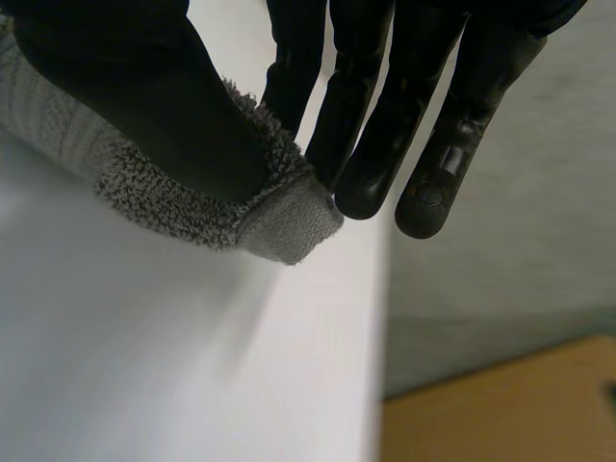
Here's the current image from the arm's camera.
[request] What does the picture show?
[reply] A black robotic hand holds a fuzzy gray cloth over a white surface, with a blurry gray floor and a tan-brown object in the background.
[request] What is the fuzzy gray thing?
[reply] A cloth, likely a towel
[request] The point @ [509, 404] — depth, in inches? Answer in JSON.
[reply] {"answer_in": 31.4}
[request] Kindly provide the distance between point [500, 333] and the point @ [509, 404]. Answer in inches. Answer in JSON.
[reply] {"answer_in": 5.8}
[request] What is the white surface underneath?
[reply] The black hand and gray cloth
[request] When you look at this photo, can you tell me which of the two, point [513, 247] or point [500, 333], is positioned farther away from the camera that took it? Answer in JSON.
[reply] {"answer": "point [500, 333]"}
